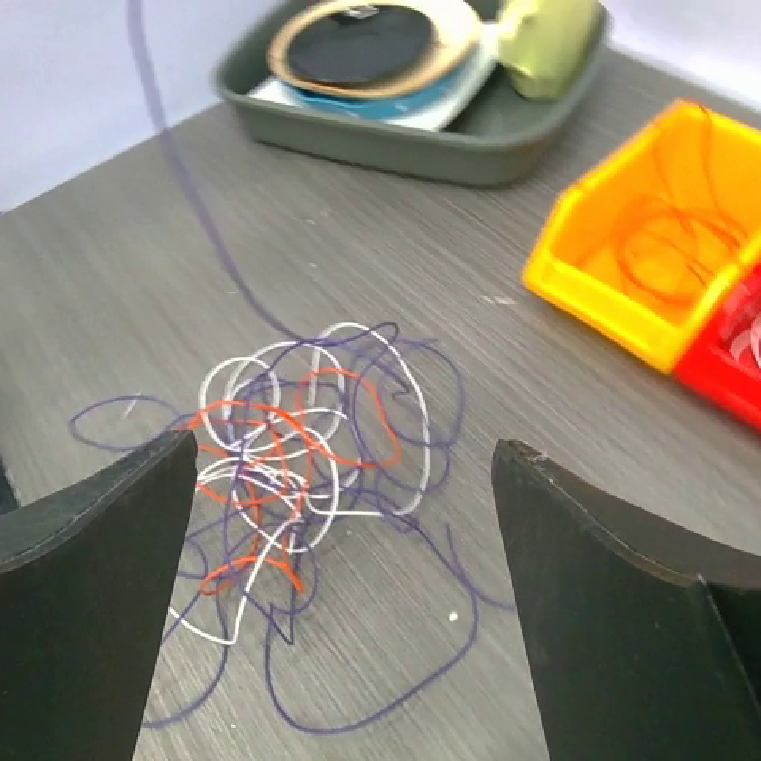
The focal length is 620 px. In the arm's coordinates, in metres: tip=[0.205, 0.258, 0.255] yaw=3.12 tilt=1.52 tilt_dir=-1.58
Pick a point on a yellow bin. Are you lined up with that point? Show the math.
Yellow bin: pixel (647, 241)
Spot straight below the gripper: (410, 671)
Gap right in the picture ≈ 0.201 m
Gap up in the picture ≈ 0.303 m
Picture right, in the arm's axes = (cos(yaw), sin(yaw)) = (cos(3.12), sin(3.12)) = (-1.000, 0.022)
Picture up, in the arm's axes = (-sin(yaw), cos(yaw)) = (-0.022, -1.000)
Move = gap right × picture right + gap up × picture up = 0.201 × (-1.000, 0.022) + 0.303 × (-0.022, -1.000) = (-0.208, -0.299) m
New position = tip + move = (0.205, 0.258) + (-0.208, -0.299) = (-0.003, -0.041) m
Length of the move = √((-0.208)² + (-0.299)²) = 0.364 m
Lined up (within 0.02 m)? 0.364 ≥ 0.02, so no
